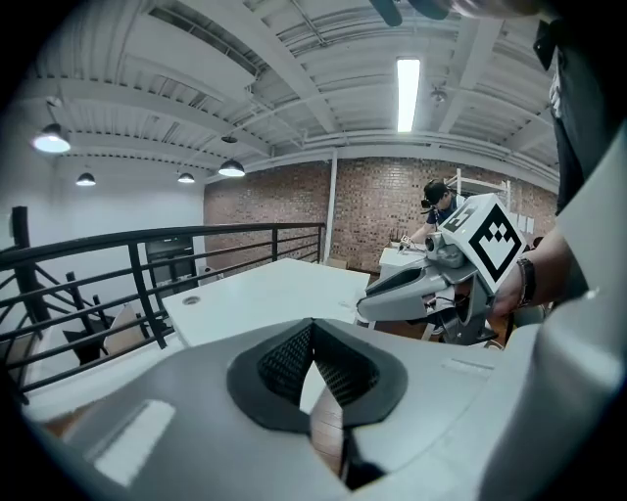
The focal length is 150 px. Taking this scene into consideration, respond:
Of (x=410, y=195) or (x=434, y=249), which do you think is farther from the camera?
(x=410, y=195)

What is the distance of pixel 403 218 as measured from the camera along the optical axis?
2.59m

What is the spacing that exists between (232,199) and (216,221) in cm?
136.0

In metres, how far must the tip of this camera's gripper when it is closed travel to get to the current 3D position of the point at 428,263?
0.14

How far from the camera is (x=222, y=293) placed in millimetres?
525

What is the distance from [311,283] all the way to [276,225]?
4.203ft

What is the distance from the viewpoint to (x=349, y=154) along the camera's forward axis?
2.76m

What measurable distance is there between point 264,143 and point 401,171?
3257 millimetres

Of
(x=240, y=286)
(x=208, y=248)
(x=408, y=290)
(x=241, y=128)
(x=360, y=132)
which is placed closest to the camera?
(x=408, y=290)

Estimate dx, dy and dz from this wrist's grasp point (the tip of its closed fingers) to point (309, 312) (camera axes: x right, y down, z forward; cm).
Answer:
(-2.7, 16.4, 36.0)

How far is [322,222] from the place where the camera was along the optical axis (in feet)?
10.82

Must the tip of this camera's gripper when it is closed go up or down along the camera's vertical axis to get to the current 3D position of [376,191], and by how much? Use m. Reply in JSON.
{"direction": "up", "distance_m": 1.177}

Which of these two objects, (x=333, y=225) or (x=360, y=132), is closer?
(x=360, y=132)

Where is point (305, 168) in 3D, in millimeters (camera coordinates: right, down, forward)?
(-227, -1876, 3263)

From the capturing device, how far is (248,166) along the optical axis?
3842mm

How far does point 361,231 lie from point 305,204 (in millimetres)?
1436

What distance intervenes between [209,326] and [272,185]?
3.95 metres

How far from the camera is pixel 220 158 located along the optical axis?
3983 mm

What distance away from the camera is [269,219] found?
3901 mm

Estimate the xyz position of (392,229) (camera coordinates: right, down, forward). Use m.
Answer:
(1.519, -0.359, 2.699)

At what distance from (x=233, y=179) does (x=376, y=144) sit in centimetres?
436.6

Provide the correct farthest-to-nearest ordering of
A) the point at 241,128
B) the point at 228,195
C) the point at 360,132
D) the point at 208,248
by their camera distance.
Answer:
the point at 208,248 → the point at 228,195 → the point at 241,128 → the point at 360,132

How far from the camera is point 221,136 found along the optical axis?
2091mm

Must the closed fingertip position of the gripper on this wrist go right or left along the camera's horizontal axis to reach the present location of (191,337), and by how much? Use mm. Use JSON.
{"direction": "left", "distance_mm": 330}

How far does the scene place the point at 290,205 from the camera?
140.66 inches

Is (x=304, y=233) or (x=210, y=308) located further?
(x=304, y=233)

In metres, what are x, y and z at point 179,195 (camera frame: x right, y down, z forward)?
(-5.004, -1.955, 4.200)
